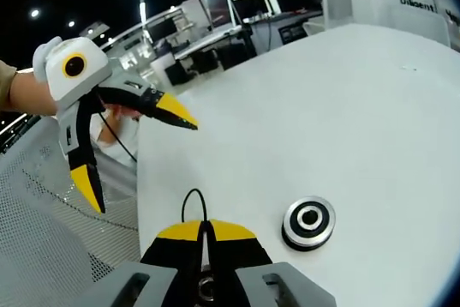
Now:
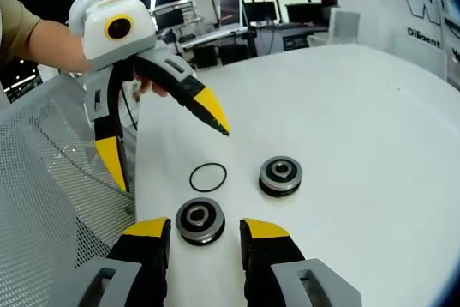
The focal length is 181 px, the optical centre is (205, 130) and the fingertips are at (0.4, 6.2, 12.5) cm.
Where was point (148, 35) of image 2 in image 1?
[102, 66]
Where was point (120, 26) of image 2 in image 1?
[74, 64]
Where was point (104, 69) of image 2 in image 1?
[71, 106]
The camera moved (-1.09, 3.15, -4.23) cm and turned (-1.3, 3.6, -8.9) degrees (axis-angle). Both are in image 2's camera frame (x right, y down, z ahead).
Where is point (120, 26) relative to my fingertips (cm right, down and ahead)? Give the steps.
In image 1: (74, 64)
Lens distortion: too large to triangulate
Depth ≈ 13.1 cm
Right of the camera ≈ -7.7 cm
Down from the camera ≈ -9.4 cm
Offset = (right, down, depth) - fingertips = (-7.7, -9.4, 13.1) - (0.4, 6.2, 12.5) = (-8.1, -15.6, 0.6) cm
Between the fingers? no
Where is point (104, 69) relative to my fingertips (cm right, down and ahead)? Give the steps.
In image 1: (71, 106)
Lens distortion: too large to triangulate
Depth ≈ 16.4 cm
Right of the camera ≈ -10.9 cm
Down from the camera ≈ -6.6 cm
Offset = (right, down, depth) - fingertips = (-10.9, -6.6, 16.4) - (0.4, 6.2, 12.5) = (-11.3, -12.8, 3.9) cm
Between the fingers? no
